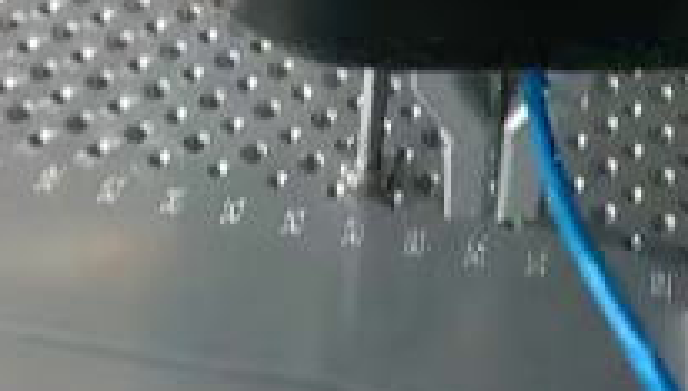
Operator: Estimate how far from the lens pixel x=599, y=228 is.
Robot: Approximately 33.1 cm
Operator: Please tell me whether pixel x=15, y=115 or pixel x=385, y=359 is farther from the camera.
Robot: Pixel x=15, y=115
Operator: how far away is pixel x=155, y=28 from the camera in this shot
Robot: Approximately 38.3 cm
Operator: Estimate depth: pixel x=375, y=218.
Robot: Approximately 33.1 cm
